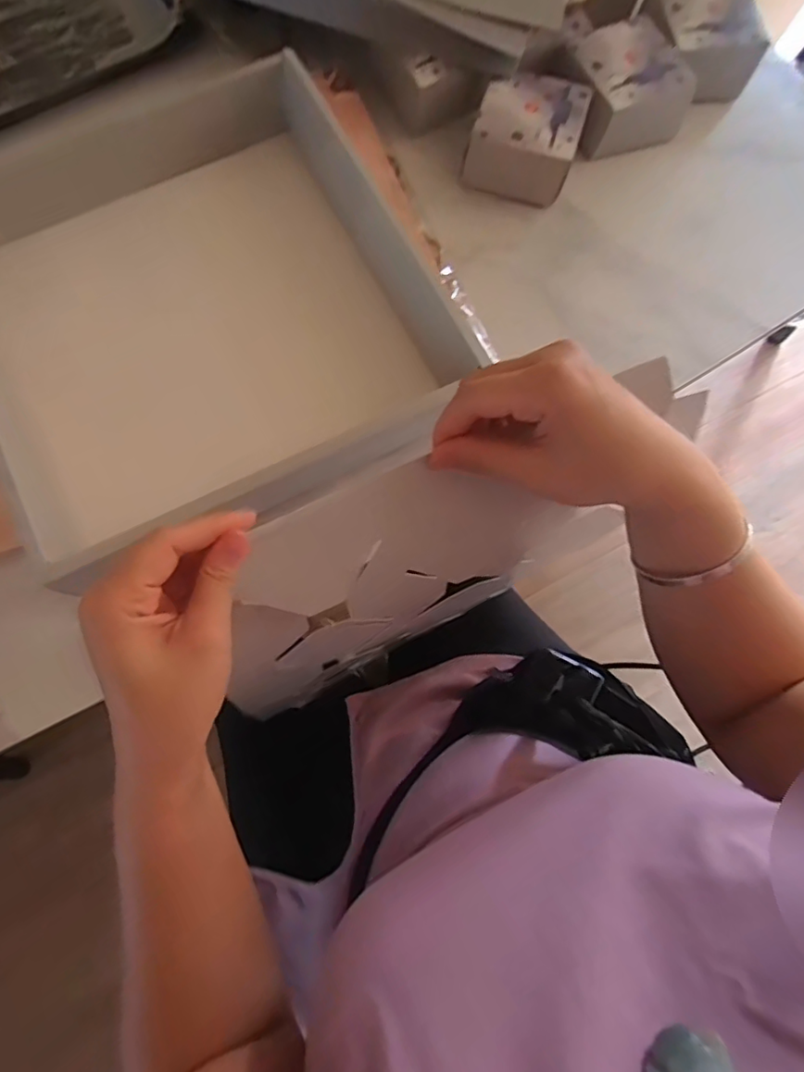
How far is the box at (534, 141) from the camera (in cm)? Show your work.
Opposite edges: (543, 75), (507, 199)
Real size ≈ 11.3 cm
Apparent size = √((543 − 507)² + (199 − 75)²) = 129 px
Focal length ≈ 550 px
Distance from the camera = focal length × real size / apparent size = 550 × 11.3 / 129 = 48.2 cm
